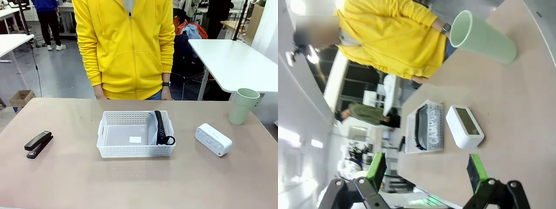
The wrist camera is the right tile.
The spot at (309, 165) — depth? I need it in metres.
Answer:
3.171 metres from the camera.
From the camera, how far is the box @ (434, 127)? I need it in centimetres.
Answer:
61.4 centimetres from the camera.
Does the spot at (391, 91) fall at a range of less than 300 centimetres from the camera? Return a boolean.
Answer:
True
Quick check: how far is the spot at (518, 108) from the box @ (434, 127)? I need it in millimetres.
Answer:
The distance is about 354 millimetres.
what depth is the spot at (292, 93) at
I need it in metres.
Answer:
Roughly 2.257 metres.
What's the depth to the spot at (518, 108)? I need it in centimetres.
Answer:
Its depth is about 31.0 centimetres.
